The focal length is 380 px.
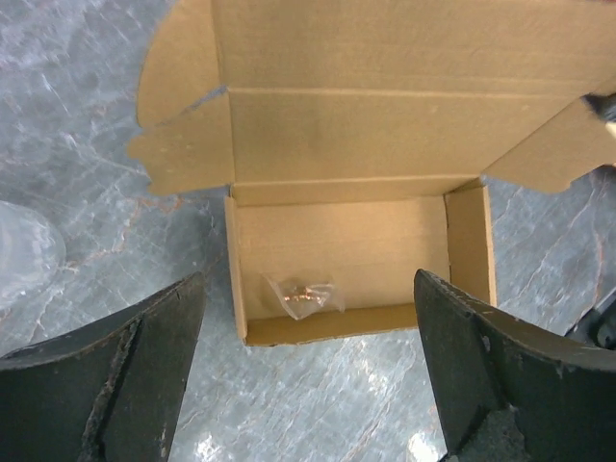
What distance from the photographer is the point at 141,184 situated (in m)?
0.269

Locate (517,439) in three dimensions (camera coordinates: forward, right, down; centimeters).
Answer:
(7.5, 4.1, 4.2)

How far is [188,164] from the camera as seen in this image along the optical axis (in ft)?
0.624

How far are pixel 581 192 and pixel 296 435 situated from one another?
1.223 feet

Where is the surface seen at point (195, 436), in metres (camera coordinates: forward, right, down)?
(0.265, -0.084, 0.145)

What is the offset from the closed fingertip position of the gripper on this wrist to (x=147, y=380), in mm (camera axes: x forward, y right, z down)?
(-52, -41, 19)

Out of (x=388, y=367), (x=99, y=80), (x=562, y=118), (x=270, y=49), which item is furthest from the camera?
(x=388, y=367)

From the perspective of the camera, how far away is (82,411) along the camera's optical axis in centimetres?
7.0

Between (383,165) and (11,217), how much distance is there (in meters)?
0.199

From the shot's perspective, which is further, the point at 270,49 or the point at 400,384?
the point at 400,384

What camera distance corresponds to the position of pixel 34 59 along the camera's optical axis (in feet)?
0.838

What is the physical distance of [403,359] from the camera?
1.043 ft

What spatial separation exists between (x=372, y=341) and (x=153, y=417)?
233mm

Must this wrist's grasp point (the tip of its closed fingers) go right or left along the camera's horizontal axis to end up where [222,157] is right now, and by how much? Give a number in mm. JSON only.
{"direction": "left", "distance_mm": 43}

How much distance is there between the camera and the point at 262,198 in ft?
0.866

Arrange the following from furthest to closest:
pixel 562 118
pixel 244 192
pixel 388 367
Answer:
pixel 388 367 > pixel 244 192 > pixel 562 118

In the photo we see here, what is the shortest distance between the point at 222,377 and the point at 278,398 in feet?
0.150

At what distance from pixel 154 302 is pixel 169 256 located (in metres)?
0.172

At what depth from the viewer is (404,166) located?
0.767 ft

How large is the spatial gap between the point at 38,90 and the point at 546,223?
44.9 centimetres

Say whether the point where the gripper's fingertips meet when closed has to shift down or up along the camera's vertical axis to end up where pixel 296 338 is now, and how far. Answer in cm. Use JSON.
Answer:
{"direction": "down", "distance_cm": 5.1}

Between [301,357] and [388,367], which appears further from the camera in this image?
[388,367]

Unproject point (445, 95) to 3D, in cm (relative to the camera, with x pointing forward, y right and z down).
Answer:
(16.1, 5.6, -5.8)

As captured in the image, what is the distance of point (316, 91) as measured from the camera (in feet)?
0.481

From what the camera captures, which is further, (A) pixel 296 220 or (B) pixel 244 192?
(A) pixel 296 220

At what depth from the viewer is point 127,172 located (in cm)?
26.7

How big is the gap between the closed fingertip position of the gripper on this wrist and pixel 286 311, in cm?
14.6
